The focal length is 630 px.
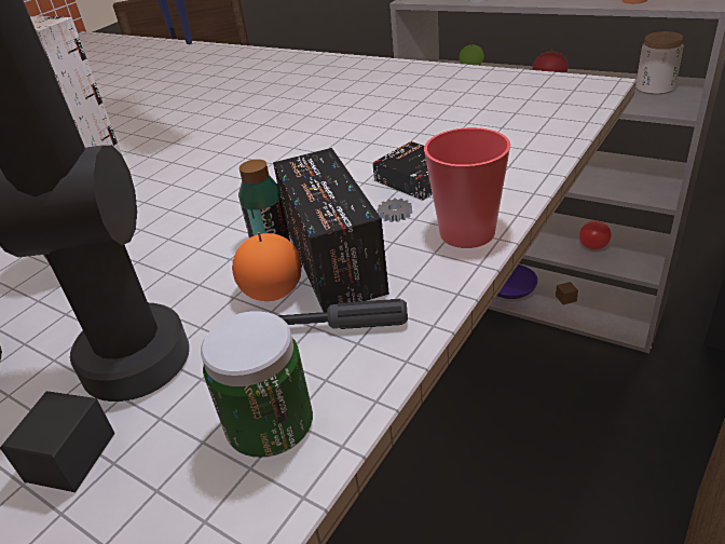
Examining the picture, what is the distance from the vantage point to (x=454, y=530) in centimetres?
137.6

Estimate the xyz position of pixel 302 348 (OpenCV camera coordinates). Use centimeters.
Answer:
(-5.5, 7.0, 57.8)

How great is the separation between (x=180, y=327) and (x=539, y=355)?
4.501 feet

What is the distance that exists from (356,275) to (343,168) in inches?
4.93

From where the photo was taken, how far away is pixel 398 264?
665mm

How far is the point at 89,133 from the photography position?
83.2 cm

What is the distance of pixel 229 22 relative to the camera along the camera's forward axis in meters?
2.18

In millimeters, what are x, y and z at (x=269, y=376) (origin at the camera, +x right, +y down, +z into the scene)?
(-65, 73, 437)

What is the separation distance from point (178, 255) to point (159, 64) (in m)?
0.76

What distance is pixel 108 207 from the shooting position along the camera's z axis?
1.504ft

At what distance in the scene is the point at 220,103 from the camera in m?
1.10

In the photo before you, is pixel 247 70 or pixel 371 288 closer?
pixel 371 288

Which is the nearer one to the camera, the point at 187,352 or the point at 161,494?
the point at 161,494

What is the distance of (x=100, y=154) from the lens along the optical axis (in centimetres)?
45.5

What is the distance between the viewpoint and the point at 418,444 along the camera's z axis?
5.135 ft

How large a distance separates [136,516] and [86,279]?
0.606 ft

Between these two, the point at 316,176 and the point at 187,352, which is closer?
the point at 187,352
